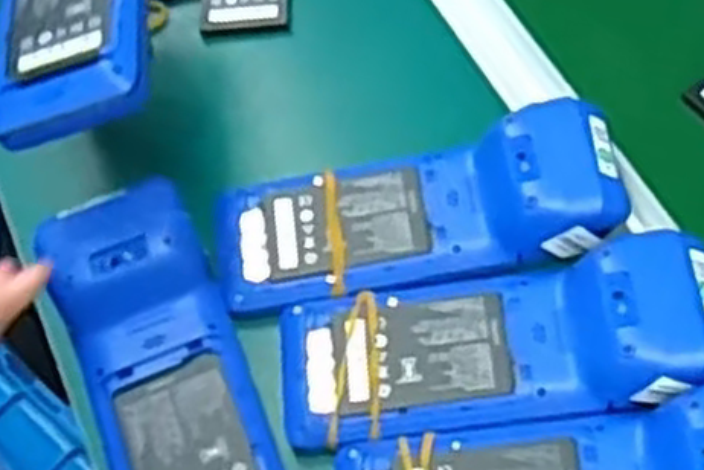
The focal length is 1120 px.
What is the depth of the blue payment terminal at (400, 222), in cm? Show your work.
Edge pixels: (220, 274), (618, 162)
Real size ≈ 23.1 cm
Size in the image = sqrt((618 - 220)^2 + (274 - 162)^2) = 413 px
Distance from the camera = focal length * real size / size in the image = 1120 * 23.1 / 413 = 62.6 cm
